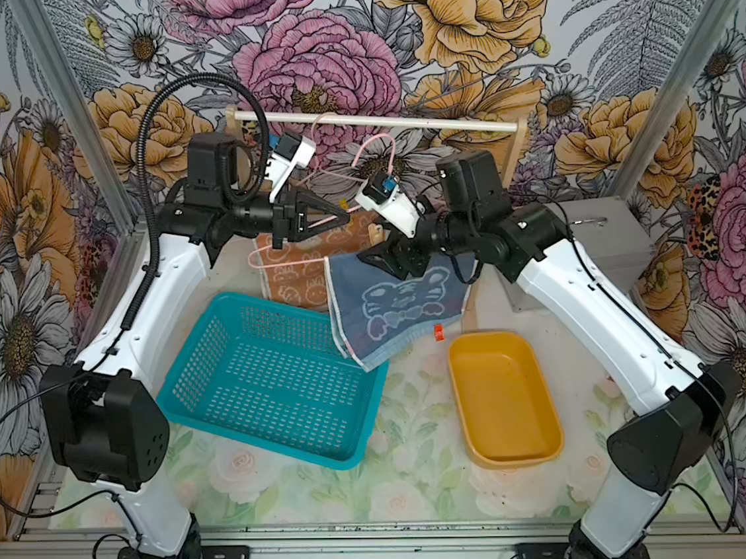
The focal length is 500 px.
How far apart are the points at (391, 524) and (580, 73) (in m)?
0.907
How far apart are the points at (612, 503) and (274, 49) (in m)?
0.900
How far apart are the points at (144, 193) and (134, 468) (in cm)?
28.9
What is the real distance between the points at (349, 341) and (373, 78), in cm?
52.0
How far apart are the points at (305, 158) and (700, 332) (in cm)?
83.0
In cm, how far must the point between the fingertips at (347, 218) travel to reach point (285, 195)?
9.3
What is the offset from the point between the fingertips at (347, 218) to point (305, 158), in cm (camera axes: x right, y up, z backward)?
-5.3, 7.2, 4.9
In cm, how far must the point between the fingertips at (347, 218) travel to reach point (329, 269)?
10.8
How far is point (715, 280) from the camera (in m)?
0.919
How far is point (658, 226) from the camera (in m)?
1.077
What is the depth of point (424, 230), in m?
0.655
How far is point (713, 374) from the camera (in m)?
0.458
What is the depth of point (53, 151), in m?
0.973
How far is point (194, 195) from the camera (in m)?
0.634
